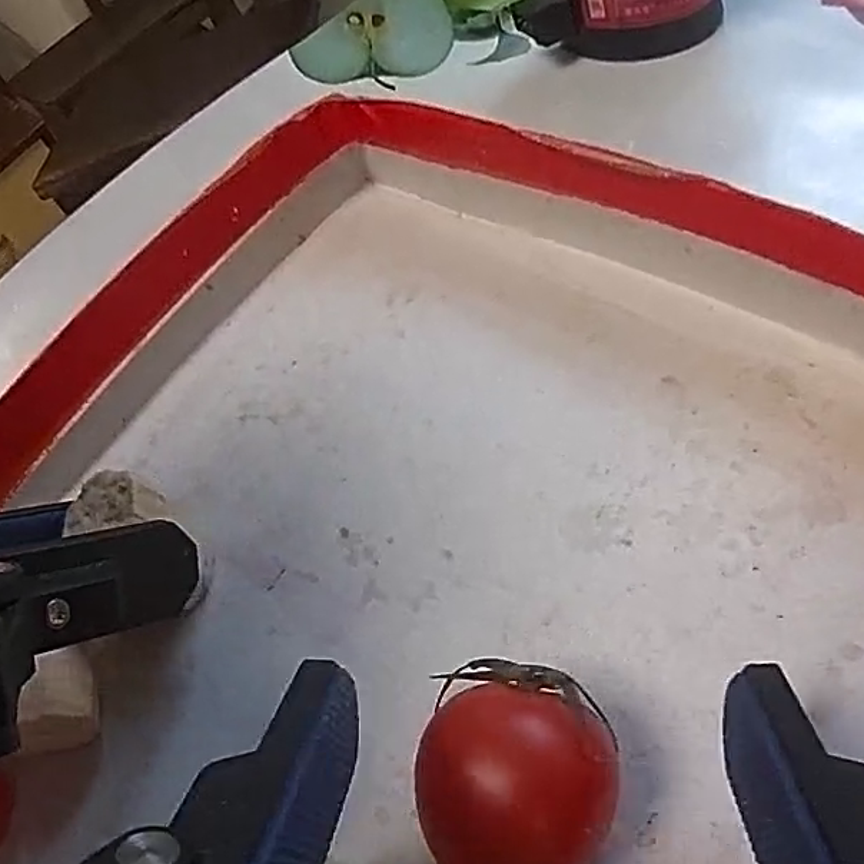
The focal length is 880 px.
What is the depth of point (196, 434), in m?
0.209
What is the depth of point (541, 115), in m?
0.254
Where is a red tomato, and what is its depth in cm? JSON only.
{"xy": [512, 766], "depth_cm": 12.0}
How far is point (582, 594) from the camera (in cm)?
16.1
